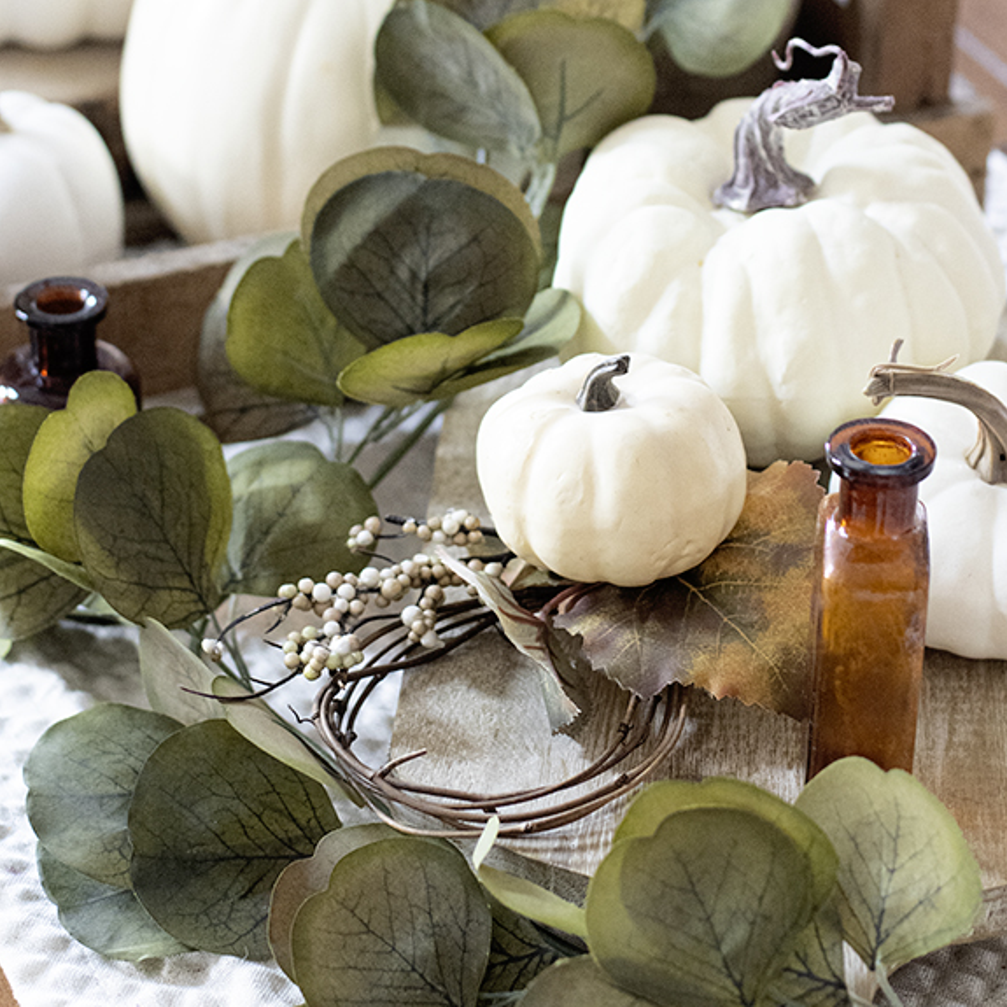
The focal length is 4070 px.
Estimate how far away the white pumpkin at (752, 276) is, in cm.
124.5
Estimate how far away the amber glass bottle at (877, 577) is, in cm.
111.0
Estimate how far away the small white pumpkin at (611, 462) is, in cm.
115.8
